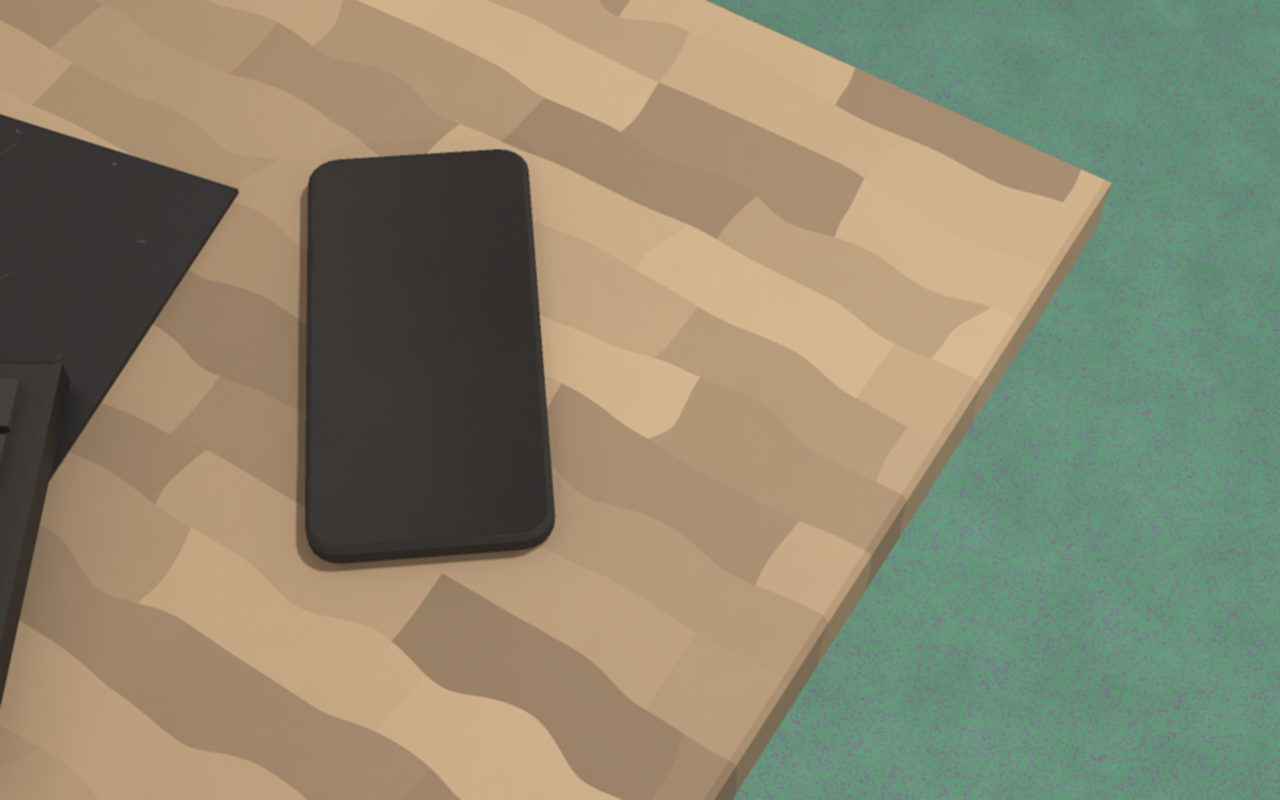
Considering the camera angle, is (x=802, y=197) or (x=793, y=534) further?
(x=802, y=197)

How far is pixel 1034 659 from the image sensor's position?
1.47 m

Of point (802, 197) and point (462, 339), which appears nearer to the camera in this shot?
point (462, 339)

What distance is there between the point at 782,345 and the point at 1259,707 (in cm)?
100.4

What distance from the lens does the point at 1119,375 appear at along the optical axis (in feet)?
5.31

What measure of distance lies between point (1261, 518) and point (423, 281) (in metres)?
1.13

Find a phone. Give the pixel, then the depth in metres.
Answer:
(424,360), 0.562 metres

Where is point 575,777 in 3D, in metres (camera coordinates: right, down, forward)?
(-0.017, 0.099, 0.498)

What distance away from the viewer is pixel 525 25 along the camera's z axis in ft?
2.13

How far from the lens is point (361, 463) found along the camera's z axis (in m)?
0.54

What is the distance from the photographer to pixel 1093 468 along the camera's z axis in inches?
61.66

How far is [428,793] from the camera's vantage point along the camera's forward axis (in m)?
0.49

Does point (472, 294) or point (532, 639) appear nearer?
point (532, 639)

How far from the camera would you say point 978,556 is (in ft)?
4.98

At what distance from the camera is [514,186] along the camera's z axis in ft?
1.97

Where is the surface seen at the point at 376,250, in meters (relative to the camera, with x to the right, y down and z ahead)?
(-0.082, -0.046, 0.585)

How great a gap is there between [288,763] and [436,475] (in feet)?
0.30

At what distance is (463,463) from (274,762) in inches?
3.93
